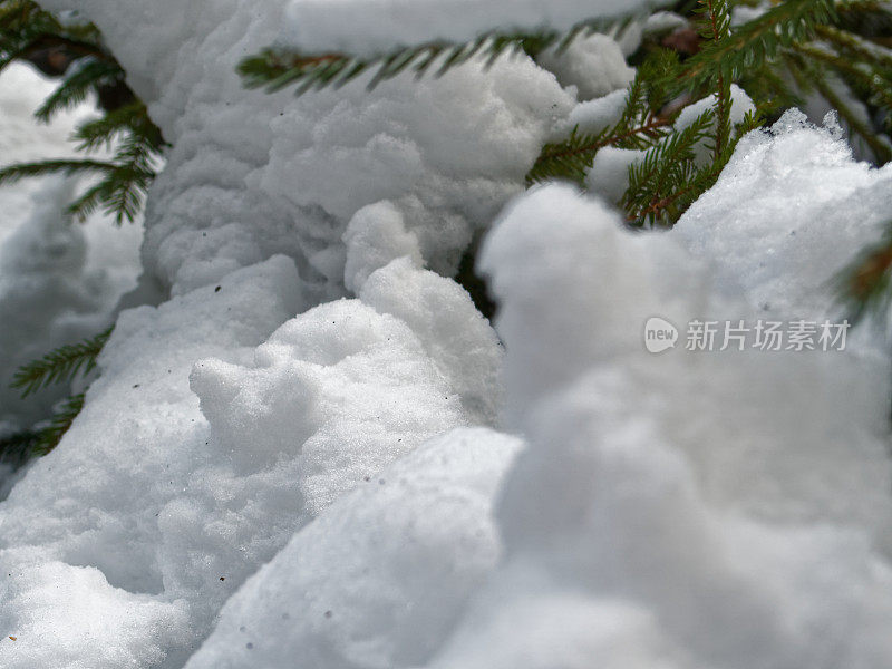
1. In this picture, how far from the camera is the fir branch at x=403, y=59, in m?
approximately 0.528 m
